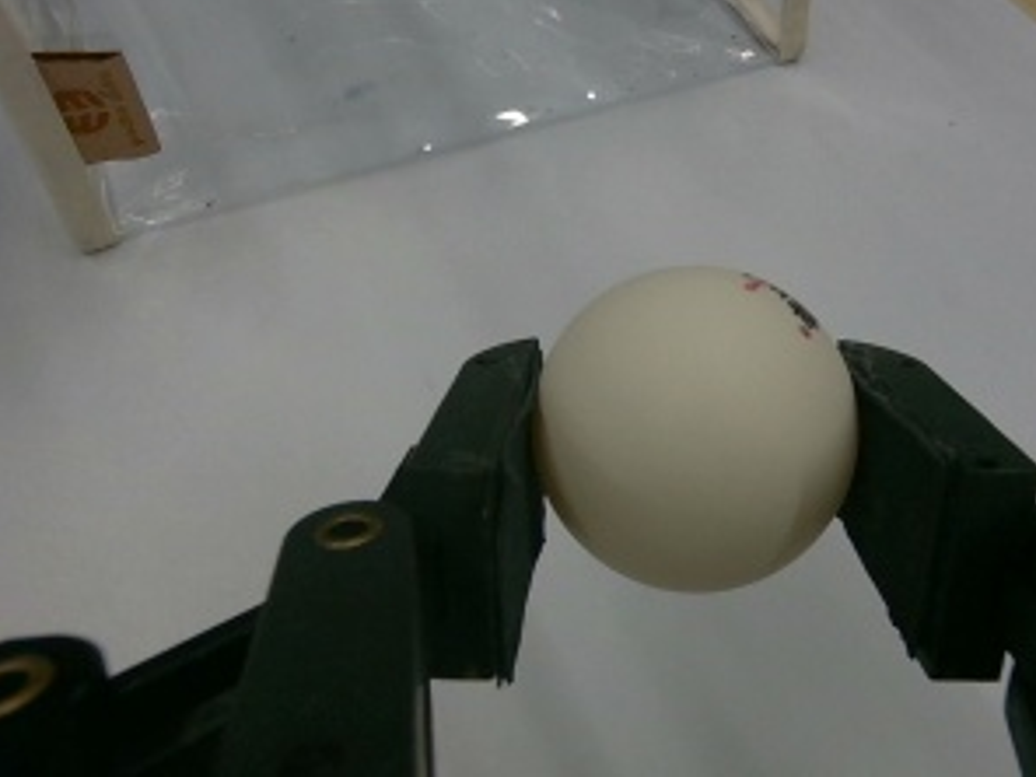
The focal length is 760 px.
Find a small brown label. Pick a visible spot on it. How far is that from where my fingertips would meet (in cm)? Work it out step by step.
Where the fingertips would meet: at (684, 414), depth ≈ 11.2 cm
Small brown label: at (89, 75), depth ≈ 17.4 cm
Forward = object depth - fingertip depth = 17.4 - 11.2 = 6.2 cm
Right of the fingertips ≈ -13.2 cm
Down from the fingertips ≈ -7.4 cm
Total distance = sqrt(forward^2 + right^2 + down^2) = sqrt(6.2^2 + (-13.2)^2 + (-7.4)^2) = 16.4 cm
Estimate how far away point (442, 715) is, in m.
0.159
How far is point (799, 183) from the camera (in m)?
0.256
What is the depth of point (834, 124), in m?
0.274
